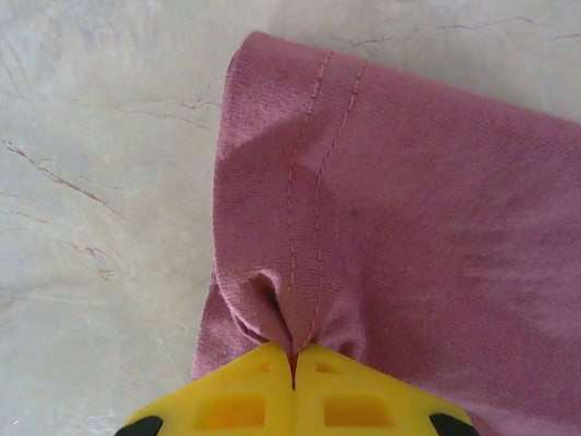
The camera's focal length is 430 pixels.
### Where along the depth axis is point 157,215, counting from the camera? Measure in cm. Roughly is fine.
10 cm, roughly.

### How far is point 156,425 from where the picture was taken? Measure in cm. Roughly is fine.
It's 6 cm away.

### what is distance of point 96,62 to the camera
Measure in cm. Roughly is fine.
Somewhere near 9 cm.

